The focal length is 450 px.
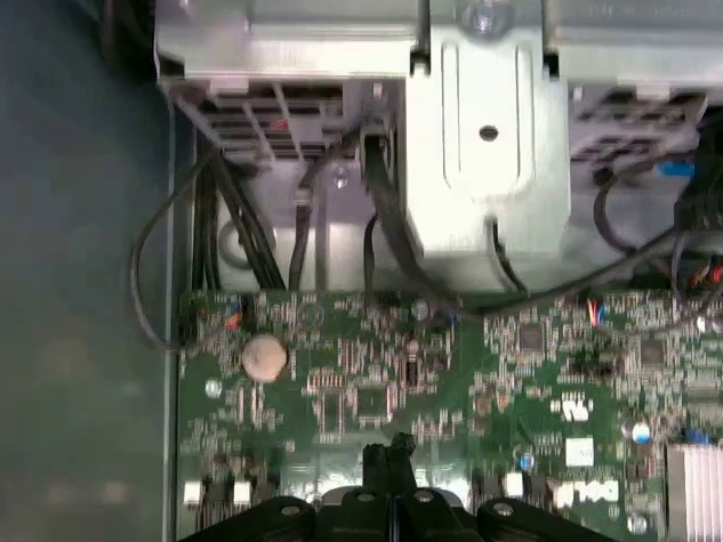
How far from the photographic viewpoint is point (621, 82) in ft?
0.453

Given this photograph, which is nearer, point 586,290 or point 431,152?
point 431,152

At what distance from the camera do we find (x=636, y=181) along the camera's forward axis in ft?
0.767

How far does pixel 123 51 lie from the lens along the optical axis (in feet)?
0.475

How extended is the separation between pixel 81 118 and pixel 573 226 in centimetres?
21.6

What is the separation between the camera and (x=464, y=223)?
0.429ft

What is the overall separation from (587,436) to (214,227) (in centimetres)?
20.7

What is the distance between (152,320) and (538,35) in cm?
17.4

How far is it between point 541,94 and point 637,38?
0.115 feet

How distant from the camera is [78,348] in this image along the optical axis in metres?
0.136

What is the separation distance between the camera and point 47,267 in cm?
12.2

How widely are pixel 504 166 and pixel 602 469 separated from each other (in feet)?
0.535

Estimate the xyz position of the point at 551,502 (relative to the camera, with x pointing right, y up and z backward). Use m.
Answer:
(0.083, -0.102, -0.196)

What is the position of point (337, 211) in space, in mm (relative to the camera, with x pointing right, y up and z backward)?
(-12, 30, -227)

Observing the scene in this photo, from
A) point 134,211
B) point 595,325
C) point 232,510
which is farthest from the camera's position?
point 595,325

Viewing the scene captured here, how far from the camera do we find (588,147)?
19.9 centimetres

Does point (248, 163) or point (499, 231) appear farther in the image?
point (248, 163)

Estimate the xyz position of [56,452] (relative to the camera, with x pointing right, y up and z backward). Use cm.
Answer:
(-8.6, -5.1, -12.5)

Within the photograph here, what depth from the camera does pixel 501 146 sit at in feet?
0.434

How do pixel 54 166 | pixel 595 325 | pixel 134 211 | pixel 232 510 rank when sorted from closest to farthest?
pixel 54 166 < pixel 134 211 < pixel 232 510 < pixel 595 325

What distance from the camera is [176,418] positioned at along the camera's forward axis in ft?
0.677

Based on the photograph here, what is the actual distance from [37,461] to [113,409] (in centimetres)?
3.9

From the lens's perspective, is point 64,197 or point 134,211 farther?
point 134,211
